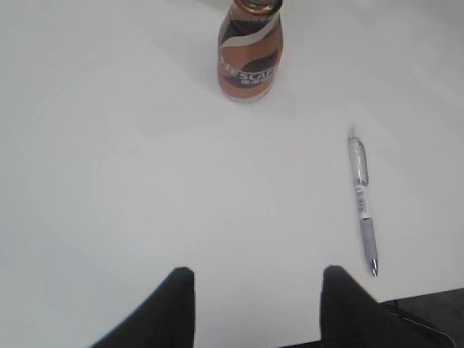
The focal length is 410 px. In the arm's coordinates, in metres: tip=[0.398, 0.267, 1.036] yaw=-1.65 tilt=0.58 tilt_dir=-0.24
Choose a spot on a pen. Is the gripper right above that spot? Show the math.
Pen: pixel (357, 155)
Where the gripper would land: (225, 280)
Error right in the image ≈ 0.132 m
Error up in the image ≈ 0.125 m
Image right, in the arm's axes = (cos(yaw), sin(yaw)) = (cos(-1.65), sin(-1.65)) = (-0.079, -0.997)
Image up, in the arm's axes = (-sin(yaw), cos(yaw)) = (0.997, -0.079)
Move = error right * image right + error up * image up = 0.132 * (-0.079, -0.997) + 0.125 * (0.997, -0.079) = (0.114, -0.141) m
Goal = tip + move = (0.398, 0.267) + (0.114, -0.141) = (0.512, 0.126) m
Distance to move = sqrt(0.114^2 + (-0.141)^2) = 0.181 m
Lined up (within 0.02 m)? 0.181 >= 0.02, so no
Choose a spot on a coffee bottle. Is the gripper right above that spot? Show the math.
Coffee bottle: pixel (249, 44)
Where the gripper would land: (225, 280)
Error right in the image ≈ 0.012 m
Error up in the image ≈ 0.186 m
Image right, in the arm's axes = (cos(yaw), sin(yaw)) = (cos(-1.65), sin(-1.65)) = (-0.079, -0.997)
Image up, in the arm's axes = (-sin(yaw), cos(yaw)) = (0.997, -0.079)
Move = error right * image right + error up * image up = 0.012 * (-0.079, -0.997) + 0.186 * (0.997, -0.079) = (0.184, -0.027) m
Goal = tip + move = (0.398, 0.267) + (0.184, -0.027) = (0.582, 0.240) m
Distance to move = sqrt(0.184^2 + (-0.027)^2) = 0.186 m
Lined up (within 0.02 m)? 0.186 >= 0.02, so no
